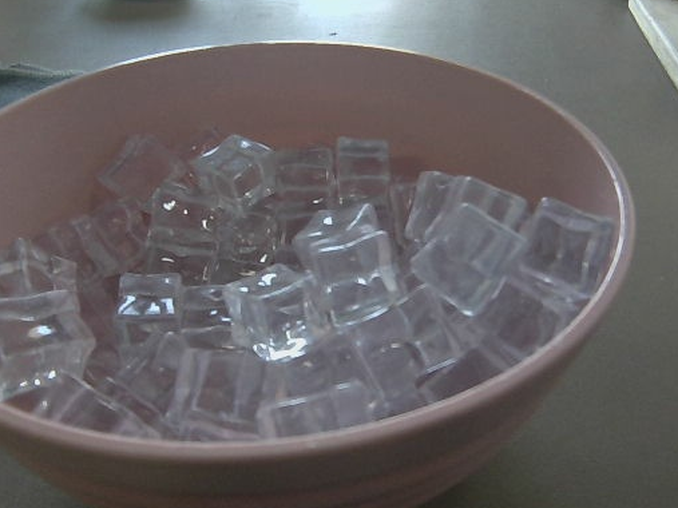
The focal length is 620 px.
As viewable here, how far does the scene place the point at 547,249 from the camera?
17.4 centimetres

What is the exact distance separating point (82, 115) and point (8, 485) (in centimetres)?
13.1

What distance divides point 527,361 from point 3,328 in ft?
0.451

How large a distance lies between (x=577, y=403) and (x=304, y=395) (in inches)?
4.60

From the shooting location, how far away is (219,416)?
16.7cm

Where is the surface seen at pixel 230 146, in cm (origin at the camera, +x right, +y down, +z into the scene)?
(-4.4, -4.3, 25.0)

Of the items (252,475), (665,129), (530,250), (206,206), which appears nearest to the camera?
(252,475)

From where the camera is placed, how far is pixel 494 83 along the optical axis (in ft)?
0.742

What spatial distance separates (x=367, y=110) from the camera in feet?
0.857

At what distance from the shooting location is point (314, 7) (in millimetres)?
616

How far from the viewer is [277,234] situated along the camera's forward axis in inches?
9.60

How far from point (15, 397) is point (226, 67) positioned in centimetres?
15.3

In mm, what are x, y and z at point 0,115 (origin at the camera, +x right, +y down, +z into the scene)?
(-112, -46, 204)

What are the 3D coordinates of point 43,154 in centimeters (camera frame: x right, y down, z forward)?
(-10.4, -3.5, 22.0)

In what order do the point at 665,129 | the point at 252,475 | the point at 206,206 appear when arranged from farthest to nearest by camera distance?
the point at 665,129, the point at 206,206, the point at 252,475

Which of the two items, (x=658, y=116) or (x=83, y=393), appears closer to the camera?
(x=83, y=393)

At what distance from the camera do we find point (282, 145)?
10.52 inches

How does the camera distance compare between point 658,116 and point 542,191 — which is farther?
point 658,116

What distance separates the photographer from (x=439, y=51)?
51.7 cm

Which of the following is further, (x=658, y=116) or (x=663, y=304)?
(x=658, y=116)

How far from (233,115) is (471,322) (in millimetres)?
144

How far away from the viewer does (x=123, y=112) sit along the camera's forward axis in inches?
9.51

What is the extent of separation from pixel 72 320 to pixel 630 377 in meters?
0.201
